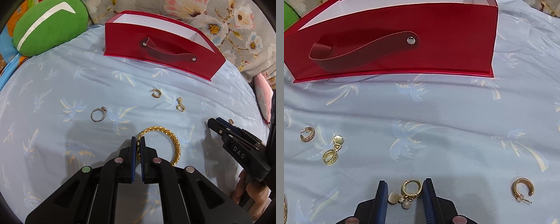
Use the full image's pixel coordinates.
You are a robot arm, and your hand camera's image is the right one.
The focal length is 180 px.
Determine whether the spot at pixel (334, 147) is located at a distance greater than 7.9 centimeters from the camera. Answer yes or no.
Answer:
yes
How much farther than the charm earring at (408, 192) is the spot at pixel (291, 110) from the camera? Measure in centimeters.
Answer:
8.6 centimeters
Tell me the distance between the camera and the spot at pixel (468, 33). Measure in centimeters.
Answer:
18.5 centimeters
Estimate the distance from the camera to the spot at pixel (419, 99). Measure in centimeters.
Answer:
19.5 centimeters
